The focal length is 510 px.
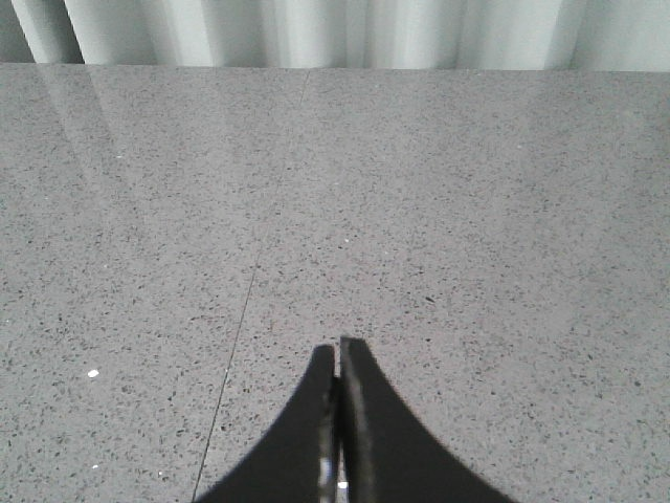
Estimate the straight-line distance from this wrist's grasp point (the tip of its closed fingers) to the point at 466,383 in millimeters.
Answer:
204

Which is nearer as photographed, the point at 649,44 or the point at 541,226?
the point at 541,226

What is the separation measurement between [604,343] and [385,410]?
0.29 metres

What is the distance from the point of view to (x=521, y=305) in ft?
1.12

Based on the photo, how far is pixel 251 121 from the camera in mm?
528

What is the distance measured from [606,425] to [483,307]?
9.6 centimetres

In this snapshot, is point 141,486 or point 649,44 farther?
point 649,44

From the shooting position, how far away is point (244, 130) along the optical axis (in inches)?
20.22

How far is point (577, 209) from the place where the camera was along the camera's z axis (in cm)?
41.6

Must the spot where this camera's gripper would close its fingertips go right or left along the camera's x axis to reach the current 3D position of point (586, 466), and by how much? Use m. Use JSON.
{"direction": "right", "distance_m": 0.126}

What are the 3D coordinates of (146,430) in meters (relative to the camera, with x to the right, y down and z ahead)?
(-0.100, 0.103, 0.281)

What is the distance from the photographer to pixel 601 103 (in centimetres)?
54.4

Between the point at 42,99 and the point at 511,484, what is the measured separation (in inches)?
22.84

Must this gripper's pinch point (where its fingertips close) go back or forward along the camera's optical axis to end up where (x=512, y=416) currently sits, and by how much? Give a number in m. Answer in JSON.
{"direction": "forward", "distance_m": 0.168}

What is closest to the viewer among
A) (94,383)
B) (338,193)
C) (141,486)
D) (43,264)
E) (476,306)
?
(141,486)

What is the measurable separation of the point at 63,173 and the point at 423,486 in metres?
0.48

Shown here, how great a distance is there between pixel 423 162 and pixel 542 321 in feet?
0.62

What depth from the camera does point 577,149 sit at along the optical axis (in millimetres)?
480

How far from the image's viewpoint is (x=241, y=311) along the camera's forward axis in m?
0.34

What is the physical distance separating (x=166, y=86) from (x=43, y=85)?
5.60 inches

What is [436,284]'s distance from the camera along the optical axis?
35.7cm

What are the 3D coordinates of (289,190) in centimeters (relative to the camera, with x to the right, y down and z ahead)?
(-3.6, -4.2, 44.0)

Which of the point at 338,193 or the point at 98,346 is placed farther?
the point at 338,193

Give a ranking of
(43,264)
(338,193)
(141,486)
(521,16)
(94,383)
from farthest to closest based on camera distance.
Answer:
1. (521,16)
2. (338,193)
3. (43,264)
4. (94,383)
5. (141,486)

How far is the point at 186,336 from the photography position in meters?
0.33

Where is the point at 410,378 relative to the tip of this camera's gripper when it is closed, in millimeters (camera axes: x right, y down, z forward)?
(43, 49, 185)

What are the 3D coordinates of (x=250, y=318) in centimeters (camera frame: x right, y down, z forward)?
(-5.3, 5.1, 33.7)
